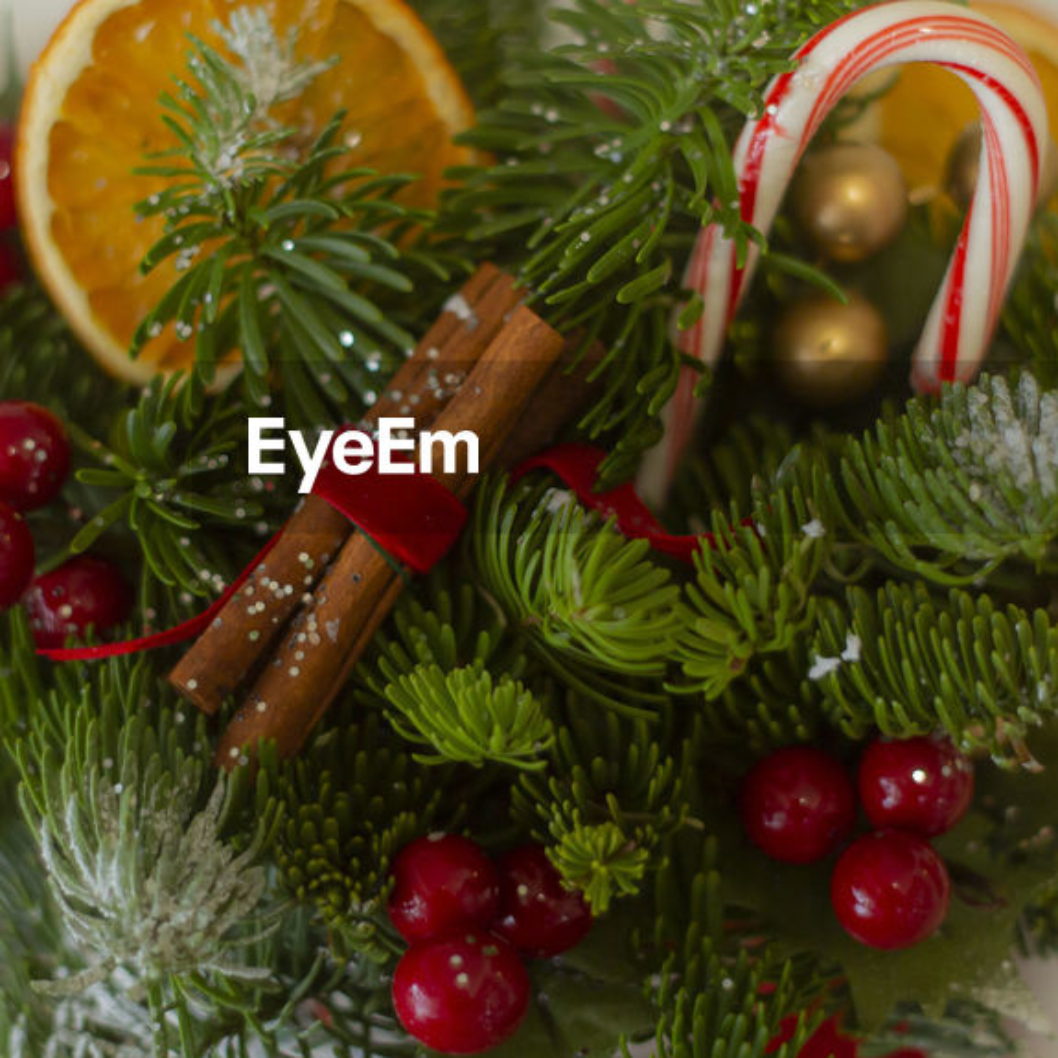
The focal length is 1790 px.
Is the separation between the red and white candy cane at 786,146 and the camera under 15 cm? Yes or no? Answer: No.
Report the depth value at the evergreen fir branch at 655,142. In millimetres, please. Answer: It's roughly 240 mm from the lens.
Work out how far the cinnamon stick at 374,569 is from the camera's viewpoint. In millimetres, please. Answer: About 244 mm from the camera.
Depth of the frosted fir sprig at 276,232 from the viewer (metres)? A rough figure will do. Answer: The camera is 0.25 m from the frosted fir sprig at 276,232.
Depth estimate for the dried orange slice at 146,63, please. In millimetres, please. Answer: Depth: 271 mm.
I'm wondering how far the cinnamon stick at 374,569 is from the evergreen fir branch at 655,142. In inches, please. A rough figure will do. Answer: About 3 in.
